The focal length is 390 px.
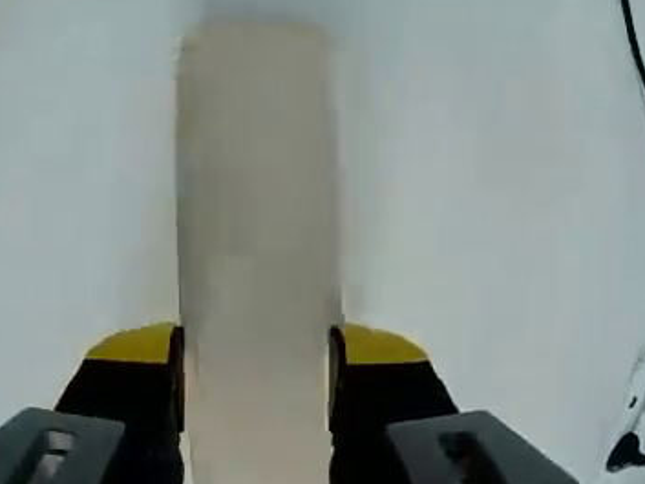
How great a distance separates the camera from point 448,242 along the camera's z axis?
177mm

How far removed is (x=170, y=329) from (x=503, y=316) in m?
0.16

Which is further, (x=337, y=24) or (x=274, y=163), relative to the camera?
(x=337, y=24)

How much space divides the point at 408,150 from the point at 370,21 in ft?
0.22

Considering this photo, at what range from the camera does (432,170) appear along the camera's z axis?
0.17 meters

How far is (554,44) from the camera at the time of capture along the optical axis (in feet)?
0.63

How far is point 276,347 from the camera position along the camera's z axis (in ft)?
0.45

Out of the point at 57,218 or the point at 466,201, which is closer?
the point at 57,218

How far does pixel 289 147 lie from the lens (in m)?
0.14

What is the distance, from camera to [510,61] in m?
0.18

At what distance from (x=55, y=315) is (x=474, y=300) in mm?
197

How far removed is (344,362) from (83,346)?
0.404 ft

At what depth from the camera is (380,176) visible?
170 millimetres

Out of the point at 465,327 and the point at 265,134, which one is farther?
the point at 465,327

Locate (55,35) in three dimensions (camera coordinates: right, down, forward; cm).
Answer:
(-13.1, -9.9, 13.7)

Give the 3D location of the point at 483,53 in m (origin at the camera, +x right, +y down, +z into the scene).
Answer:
(0.093, -0.095, 0.180)

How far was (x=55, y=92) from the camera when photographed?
5.50 inches

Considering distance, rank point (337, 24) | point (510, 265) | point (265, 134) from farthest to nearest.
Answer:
point (510, 265) → point (337, 24) → point (265, 134)

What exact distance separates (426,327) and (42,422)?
15.8cm

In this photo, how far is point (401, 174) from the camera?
0.17 meters

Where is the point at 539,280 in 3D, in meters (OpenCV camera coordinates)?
(0.121, 0.027, 0.190)

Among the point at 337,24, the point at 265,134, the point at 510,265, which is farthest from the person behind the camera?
the point at 510,265
